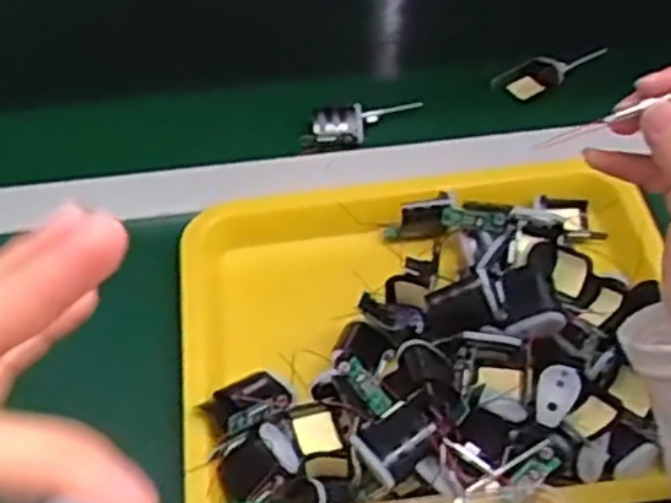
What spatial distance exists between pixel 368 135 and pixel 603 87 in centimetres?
19.7

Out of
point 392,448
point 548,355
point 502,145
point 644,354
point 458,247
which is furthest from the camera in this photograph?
point 502,145

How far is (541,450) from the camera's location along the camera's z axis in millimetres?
485

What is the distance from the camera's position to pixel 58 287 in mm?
181

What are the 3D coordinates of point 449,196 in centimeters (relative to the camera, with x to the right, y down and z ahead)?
(8.2, -4.0, 61.4)

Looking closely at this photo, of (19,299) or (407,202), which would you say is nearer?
(19,299)

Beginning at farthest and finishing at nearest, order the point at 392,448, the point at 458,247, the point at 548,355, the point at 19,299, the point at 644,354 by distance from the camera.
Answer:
1. the point at 458,247
2. the point at 548,355
3. the point at 392,448
4. the point at 644,354
5. the point at 19,299

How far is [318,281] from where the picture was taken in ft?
2.097

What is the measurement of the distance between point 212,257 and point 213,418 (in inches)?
5.74

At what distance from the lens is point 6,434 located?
0.551ft

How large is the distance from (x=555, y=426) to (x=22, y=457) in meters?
0.370

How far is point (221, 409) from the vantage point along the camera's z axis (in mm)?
517

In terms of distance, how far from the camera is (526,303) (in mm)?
522

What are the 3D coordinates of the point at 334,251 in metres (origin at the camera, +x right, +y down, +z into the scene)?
(-0.001, 0.000, 0.634)

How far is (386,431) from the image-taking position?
1.561ft

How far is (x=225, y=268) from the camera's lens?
62.7 centimetres

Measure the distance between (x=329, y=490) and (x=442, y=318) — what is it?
0.129 metres

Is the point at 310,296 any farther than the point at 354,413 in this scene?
Yes

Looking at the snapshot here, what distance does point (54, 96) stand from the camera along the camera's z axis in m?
1.199

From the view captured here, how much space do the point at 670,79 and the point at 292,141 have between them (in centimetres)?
45.3

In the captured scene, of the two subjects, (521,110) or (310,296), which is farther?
(521,110)

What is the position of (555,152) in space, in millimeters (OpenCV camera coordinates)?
(177, -79, 690)

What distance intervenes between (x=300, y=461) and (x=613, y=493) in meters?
0.176
